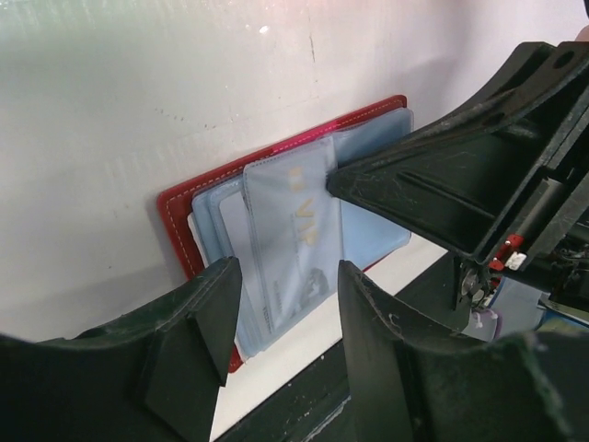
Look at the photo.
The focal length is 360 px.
1. Are the camera and the silver-grey credit card at x=294, y=230 separated by more than 50cm?
No
2. Depth check: is point x=423, y=366 in front of point x=149, y=165 from the camera's point of view?
Yes
3. From where this photo was taken, how far away is point x=369, y=208? Use a full sentence.
The estimated depth of point x=369, y=208 from the camera is 18.6cm.
4. How far off is point x=517, y=263 from whoever took this picture? Use a full sentence.
From where the picture was taken, point x=517, y=263 is about 16.7cm away.
5. Tell me the distance from the viewpoint to point x=381, y=378. Use a full sentence.
Relative to the camera, point x=381, y=378 sits at a depth of 6.7cm.
